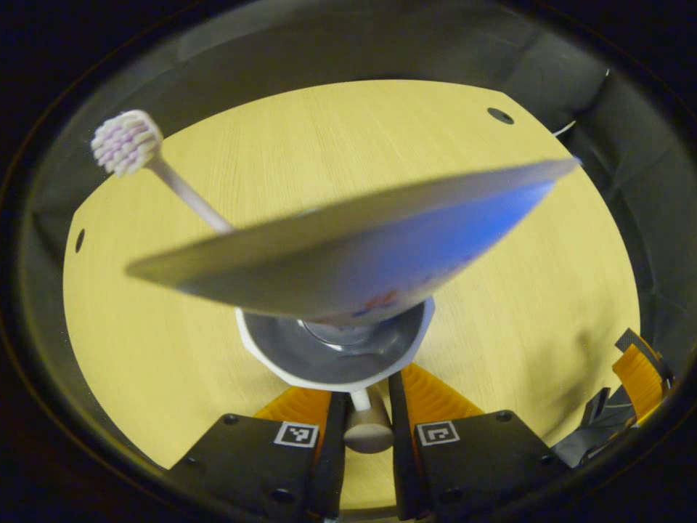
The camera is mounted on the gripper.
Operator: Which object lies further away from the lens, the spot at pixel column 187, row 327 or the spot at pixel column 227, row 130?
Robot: The spot at pixel column 227, row 130
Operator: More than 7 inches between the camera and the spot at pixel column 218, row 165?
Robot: Yes
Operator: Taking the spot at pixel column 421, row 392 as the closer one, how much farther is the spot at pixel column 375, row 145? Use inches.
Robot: 5.5 inches
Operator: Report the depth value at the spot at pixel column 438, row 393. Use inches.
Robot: 3.7 inches
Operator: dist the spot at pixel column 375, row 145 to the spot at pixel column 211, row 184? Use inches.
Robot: 7.9 inches
